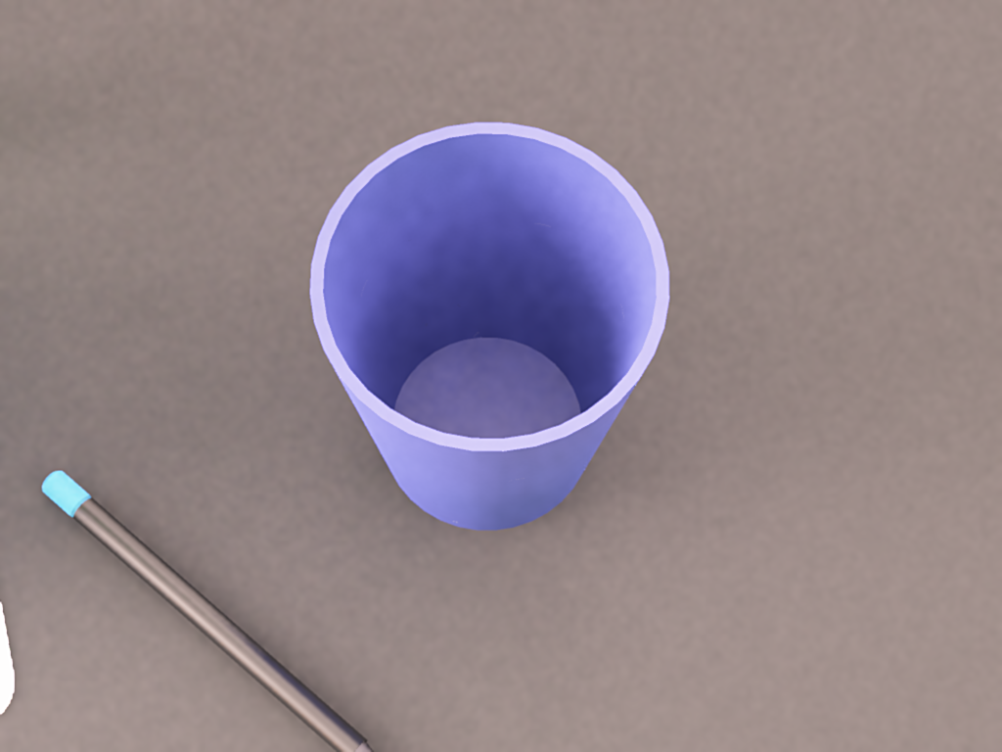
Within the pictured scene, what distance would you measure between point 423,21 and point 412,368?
11.6 centimetres

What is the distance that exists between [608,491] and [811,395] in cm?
6.5

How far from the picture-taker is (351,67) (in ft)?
2.029

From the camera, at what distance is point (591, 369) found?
55.6 cm

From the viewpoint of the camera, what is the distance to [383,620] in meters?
0.556

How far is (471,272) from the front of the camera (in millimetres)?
551

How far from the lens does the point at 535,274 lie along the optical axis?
54.7 cm

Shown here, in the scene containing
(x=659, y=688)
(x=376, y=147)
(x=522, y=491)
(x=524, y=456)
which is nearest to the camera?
(x=524, y=456)

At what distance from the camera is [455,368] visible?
0.579 metres

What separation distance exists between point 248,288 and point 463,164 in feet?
0.362

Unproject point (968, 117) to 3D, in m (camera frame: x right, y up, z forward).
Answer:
(0.140, 0.078, 0.615)

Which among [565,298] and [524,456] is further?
[565,298]

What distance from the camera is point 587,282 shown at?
53.2cm

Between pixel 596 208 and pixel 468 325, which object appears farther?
pixel 468 325

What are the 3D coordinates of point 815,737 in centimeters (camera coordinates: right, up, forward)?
(8.4, -9.7, 54.6)

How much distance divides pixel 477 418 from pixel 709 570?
0.077m

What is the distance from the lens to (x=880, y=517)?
569 millimetres
